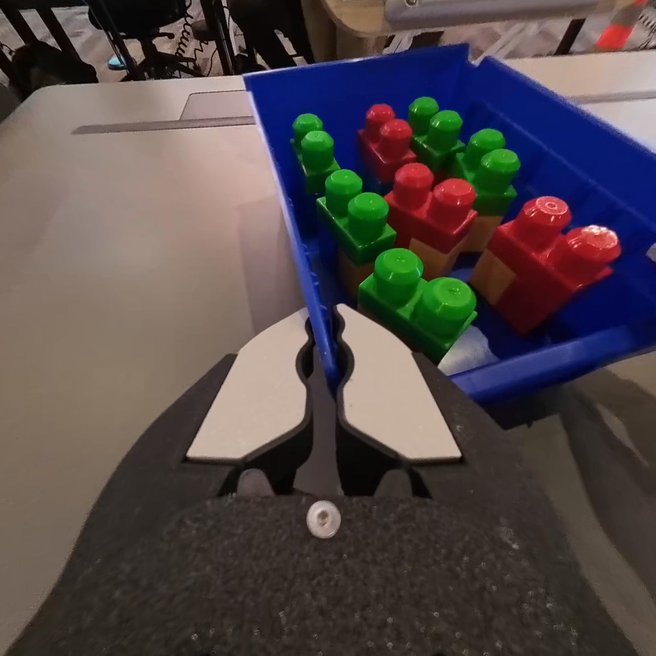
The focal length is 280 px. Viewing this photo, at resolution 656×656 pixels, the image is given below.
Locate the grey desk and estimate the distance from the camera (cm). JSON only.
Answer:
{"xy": [142, 248], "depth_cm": 27.5}

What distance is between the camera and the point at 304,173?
22.5cm

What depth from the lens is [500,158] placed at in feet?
0.64

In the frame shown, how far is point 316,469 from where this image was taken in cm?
17.3

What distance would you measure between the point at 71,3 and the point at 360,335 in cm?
278.2

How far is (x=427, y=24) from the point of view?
0.817 ft

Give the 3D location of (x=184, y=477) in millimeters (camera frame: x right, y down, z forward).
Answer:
(-31, 32, 59)

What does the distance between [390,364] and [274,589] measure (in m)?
0.06

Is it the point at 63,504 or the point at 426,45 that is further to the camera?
the point at 426,45

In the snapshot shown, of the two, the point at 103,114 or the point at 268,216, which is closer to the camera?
the point at 268,216

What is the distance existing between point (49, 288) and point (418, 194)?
0.33m

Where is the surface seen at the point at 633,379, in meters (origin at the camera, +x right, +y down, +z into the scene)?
(0.219, 0.037, 0.197)

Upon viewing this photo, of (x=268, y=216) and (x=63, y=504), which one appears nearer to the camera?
(x=63, y=504)

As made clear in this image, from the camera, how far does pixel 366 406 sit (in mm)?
76

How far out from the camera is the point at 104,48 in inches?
105.17

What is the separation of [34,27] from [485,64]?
172.54 inches

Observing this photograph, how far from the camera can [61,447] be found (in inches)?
7.19

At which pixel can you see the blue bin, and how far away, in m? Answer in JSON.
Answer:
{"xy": [539, 369], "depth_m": 0.141}

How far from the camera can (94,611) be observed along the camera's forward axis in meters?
0.04
